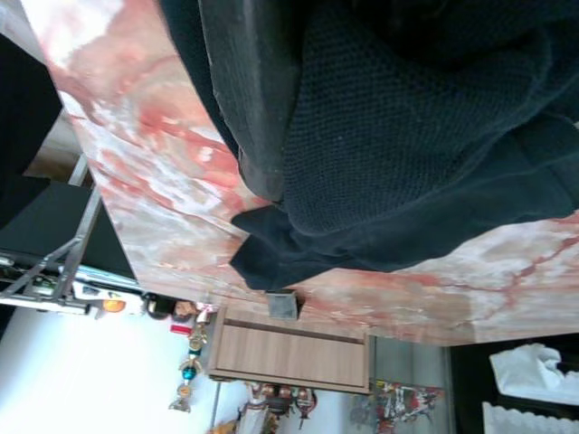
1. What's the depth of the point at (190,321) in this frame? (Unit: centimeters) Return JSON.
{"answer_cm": 158.5}
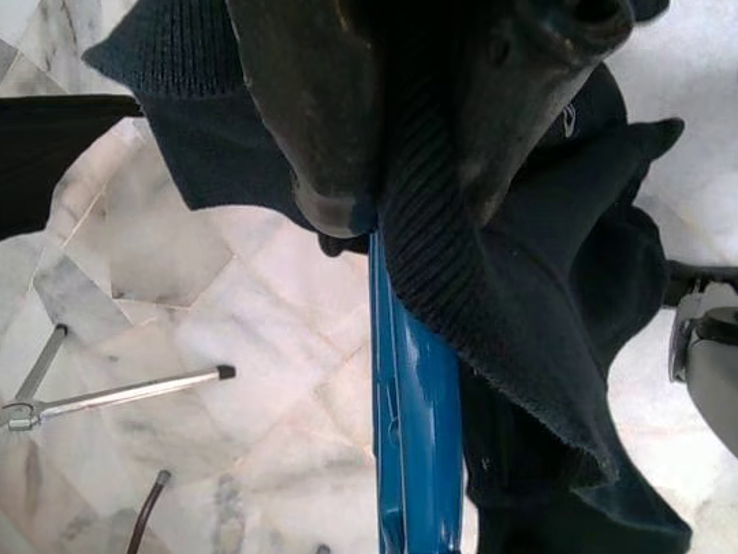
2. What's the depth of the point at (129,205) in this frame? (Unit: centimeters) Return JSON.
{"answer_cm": 106.2}
